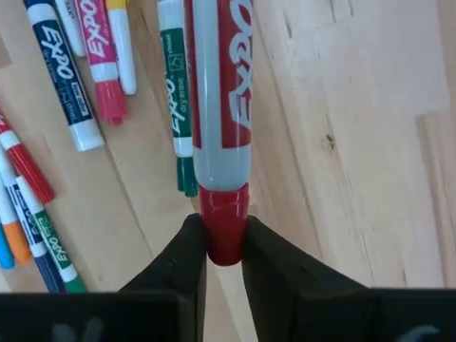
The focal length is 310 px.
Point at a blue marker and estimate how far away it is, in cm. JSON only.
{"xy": [43, 17], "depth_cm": 18.6}
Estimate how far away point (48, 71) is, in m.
0.210
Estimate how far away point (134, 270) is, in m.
0.244
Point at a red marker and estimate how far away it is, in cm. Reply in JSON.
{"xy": [19, 156], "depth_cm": 22.0}
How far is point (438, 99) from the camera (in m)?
0.188
